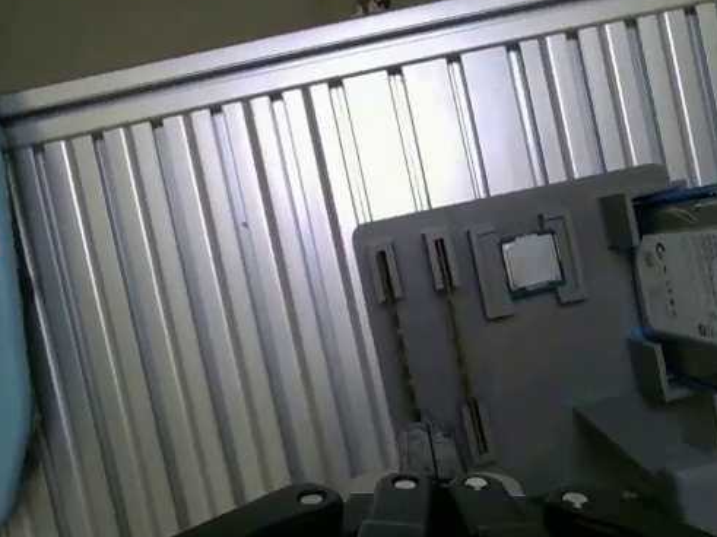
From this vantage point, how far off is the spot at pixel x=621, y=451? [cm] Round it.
29 cm

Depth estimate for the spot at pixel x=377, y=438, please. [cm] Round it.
38 cm

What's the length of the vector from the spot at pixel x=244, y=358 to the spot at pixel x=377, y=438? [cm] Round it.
10 cm

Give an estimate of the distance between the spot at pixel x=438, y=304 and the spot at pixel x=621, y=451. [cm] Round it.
13 cm

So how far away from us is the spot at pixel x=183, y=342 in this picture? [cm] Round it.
38 cm

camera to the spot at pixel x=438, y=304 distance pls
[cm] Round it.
37 cm

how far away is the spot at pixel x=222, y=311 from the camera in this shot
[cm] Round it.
38 cm

